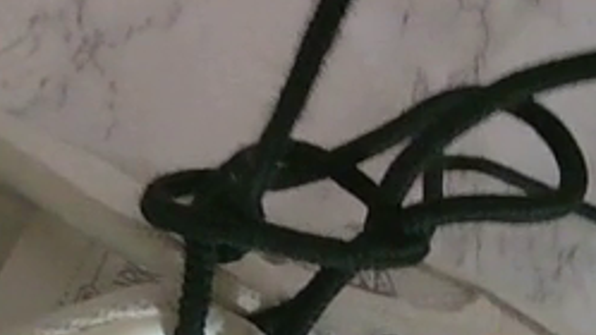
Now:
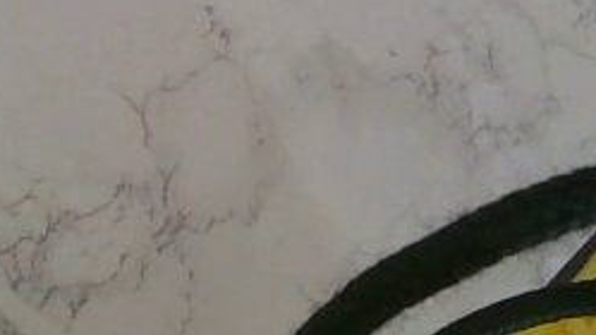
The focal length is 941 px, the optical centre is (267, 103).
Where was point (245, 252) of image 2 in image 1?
[166, 54]
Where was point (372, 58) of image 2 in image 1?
out of view
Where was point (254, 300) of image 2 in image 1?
[179, 96]
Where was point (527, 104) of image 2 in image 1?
out of view
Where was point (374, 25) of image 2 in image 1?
out of view
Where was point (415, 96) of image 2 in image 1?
out of view
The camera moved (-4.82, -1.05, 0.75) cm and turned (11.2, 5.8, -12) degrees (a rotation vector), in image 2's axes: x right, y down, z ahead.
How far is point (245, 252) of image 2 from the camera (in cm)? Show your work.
Same point in image 1: (166, 54)
Lens distortion: small
Without the rotation = (166, 54) rotated by (-11.2, -5.8, 12) degrees = (61, 208)
Disparity in x = 61 - 245 = -184 px
Pixels from centre = 61 - 267 = -206 px
Depth = (focal length * move right - pixels from centre * move ahead) / disparity = (941 * (-4.82) - (-206) * 0.75) / (-184) = (-4535.62 - (-154.5)) / (-184) = -4381.12 / (-184) = 23.8 cm
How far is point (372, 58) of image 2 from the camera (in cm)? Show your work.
Same point in image 1: out of view, so can't triangulate
Depth by eye ≈ 31.9 cm
